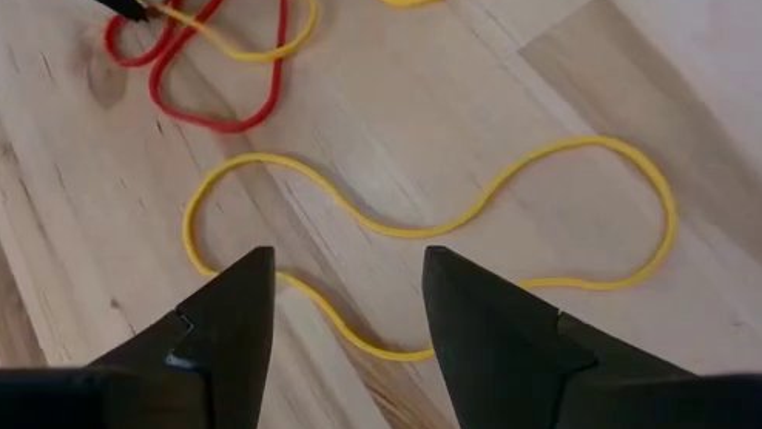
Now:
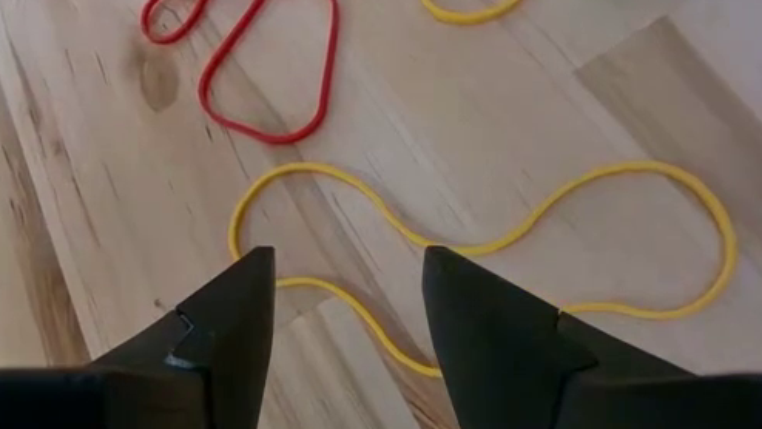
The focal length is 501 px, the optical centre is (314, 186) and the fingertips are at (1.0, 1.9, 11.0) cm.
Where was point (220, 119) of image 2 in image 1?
[171, 113]
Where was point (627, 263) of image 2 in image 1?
[576, 236]
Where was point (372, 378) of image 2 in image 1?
[332, 366]
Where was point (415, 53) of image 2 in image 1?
[364, 38]
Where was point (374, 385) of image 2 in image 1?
[333, 372]
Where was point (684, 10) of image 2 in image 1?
out of view
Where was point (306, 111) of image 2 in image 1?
[256, 102]
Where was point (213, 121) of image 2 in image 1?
[164, 115]
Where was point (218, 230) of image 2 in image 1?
[172, 226]
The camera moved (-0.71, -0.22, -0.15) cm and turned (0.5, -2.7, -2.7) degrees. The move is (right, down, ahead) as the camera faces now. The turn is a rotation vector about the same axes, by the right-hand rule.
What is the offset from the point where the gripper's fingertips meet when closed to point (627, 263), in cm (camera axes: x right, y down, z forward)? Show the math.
Match in image 1: (576, 236)
Lens distortion: small
Corrected for the turn = (576, 236) rotated by (-0.5, 2.7, 2.7) degrees = (604, 255)
Parallax in x = 604 − 627 = -23 px
Pixels from centre = 604 − 314 = 290 px
Depth = (focal length × move right − pixels from centre × move ahead) ÷ parallax = (501 × (-0.71) − 290 × (-0.15)) ÷ (-23) = (-355.71 − (-43.5)) ÷ (-23) = -312.21 ÷ (-23) = 13.6 cm
Right of the camera = (x − centre x) × depth ÷ focal length = (627 − 314) × 13.6 ÷ 501 = 8.5 cm
Down from the camera = (y − centre y) × depth ÷ focal length = (263 − 186) × 13.6 ÷ 501 = 2.1 cm
Offset = (right, down, depth) − fingertips = (8.5, 2.1, 13.6) − (1.0, 1.9, 11.0) = (7.5, 0.2, 2.6) cm
Between the fingers? no
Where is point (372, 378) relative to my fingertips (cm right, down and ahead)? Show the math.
Match in image 1: (332, 366)
Lens distortion: small
Corrected for the turn = (332, 366) rotated by (-0.5, 2.7, 2.7) degrees = (347, 373)
Parallax in x = 347 − 372 = -25 px
Pixels from centre = 347 − 314 = 33 px
Depth = (focal length × move right − pixels from centre × move ahead) ÷ parallax = (501 × (-0.71) − 33 × (-0.15)) ÷ (-25) = (-355.71 − (-4.95)) ÷ (-25) = -350.76 ÷ (-25) = 14.0 cm
Right of the camera = (x − centre x) × depth ÷ focal length = (372 − 314) × 14.0 ÷ 501 = 1.6 cm
Down from the camera = (y − centre y) × depth ÷ focal length = (378 − 186) × 14.0 ÷ 501 = 5.4 cm
Offset = (right, down, depth) − fingertips = (1.6, 5.4, 14.0) − (1.0, 1.9, 11.0) = (0.6, 3.5, 3.0) cm
Between the fingers? no
